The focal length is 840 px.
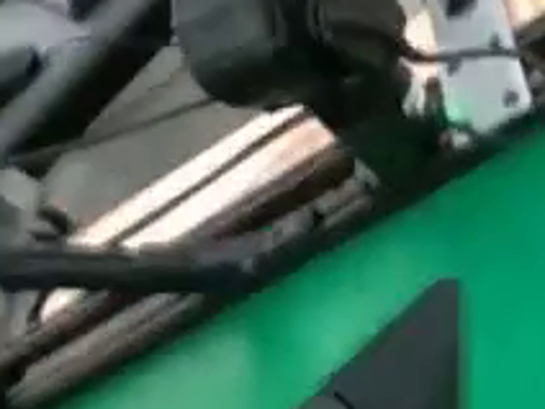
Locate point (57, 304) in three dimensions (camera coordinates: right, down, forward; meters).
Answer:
(-0.146, 0.071, 0.654)

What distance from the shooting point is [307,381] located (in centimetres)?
47.3

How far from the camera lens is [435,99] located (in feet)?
1.547

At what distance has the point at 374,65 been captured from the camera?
423 millimetres

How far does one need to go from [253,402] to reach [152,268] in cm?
10.4

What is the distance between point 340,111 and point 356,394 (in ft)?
1.236

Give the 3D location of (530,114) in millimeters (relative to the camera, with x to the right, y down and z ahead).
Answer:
(141, -49, 439)

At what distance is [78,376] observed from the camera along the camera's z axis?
2.024ft

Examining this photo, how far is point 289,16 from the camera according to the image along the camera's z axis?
0.395m

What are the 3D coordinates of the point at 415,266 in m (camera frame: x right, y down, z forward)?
(0.080, 0.035, 0.463)

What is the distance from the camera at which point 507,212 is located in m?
0.435

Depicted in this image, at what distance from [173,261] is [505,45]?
241mm

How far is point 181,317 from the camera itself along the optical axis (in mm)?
573

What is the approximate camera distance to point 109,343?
60.4cm

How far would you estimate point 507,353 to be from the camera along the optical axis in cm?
38.3
